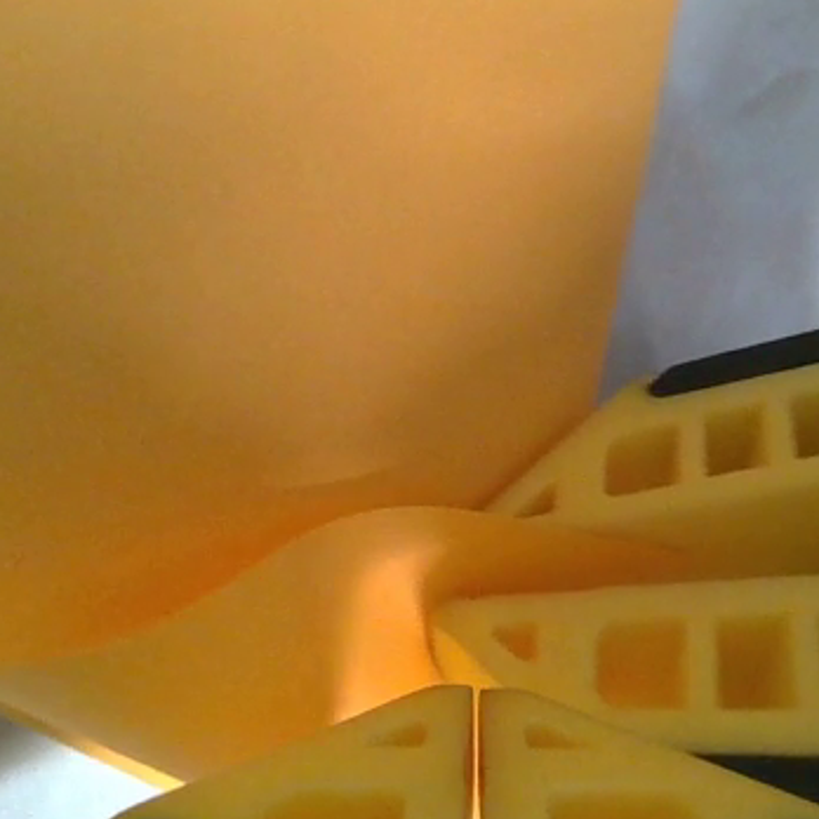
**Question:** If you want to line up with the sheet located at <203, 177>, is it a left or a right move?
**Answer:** My answer: left.

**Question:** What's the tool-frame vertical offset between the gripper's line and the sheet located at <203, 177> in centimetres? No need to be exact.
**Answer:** Moving 5 centimetres up aligns it.

